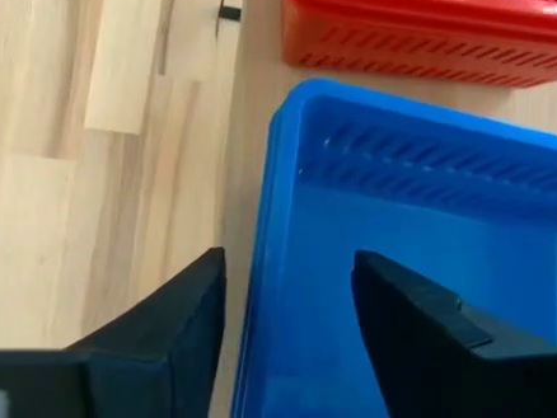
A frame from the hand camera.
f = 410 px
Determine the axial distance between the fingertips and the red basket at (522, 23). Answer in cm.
Ignoring sideways offset, the red basket at (522, 23) is ahead of the fingertips along the gripper's axis by 4.3cm.

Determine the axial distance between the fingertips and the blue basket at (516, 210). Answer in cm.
Ignoring sideways offset, the blue basket at (516, 210) is ahead of the fingertips along the gripper's axis by 4.8cm.

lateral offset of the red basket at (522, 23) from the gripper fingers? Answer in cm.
The lateral move that lines the hand up with the red basket at (522, 23) is 7.3cm to the right.

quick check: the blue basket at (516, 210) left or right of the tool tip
In the photo, the blue basket at (516, 210) is found to the right of the gripper.

